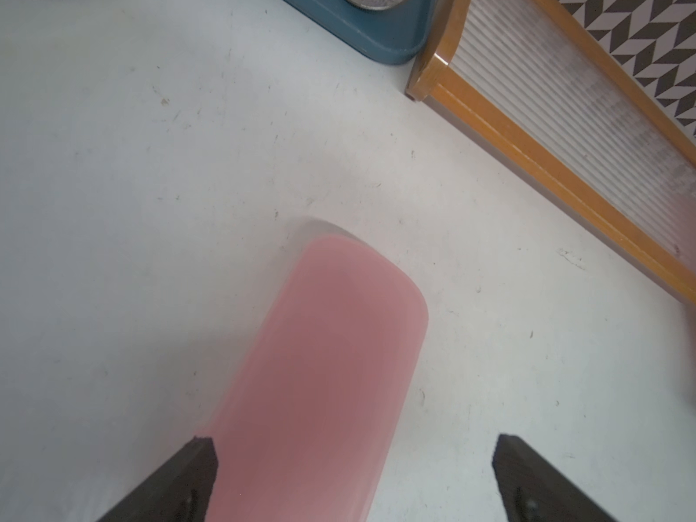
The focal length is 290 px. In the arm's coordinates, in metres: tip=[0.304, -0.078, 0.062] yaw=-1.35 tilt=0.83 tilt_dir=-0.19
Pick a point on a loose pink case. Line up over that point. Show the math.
Loose pink case: at (331, 359)
Going straight down, the gripper lands at: (300, 420)
Error right in the image: about 0.015 m
Error up in the image: about 0.024 m
Image right, in the arm's axes = (cos(yaw), sin(yaw)) = (cos(-1.35), sin(-1.35)) = (0.219, -0.976)
Image up, in the arm's axes = (-sin(yaw), cos(yaw)) = (0.976, 0.219)
Move = error right * image right + error up * image up = 0.015 * (0.219, -0.976) + 0.024 * (0.976, 0.219) = (0.027, -0.009) m
Goal = tip + move = (0.304, -0.078) + (0.027, -0.009) = (0.331, -0.087) m
Length of the move = sqrt(0.027^2 + (-0.009)^2) = 0.028 m
Lined up before the move (within 0.02 m)? 0.028 >= 0.02, so no
